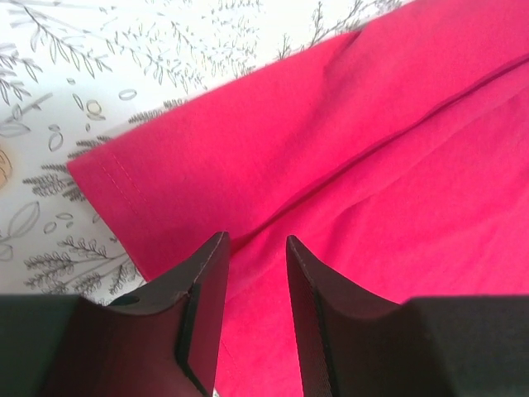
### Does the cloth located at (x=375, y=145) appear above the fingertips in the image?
yes

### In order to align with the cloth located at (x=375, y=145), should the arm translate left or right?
right

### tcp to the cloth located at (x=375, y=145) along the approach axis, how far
0.077 metres

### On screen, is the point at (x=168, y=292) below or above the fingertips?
below

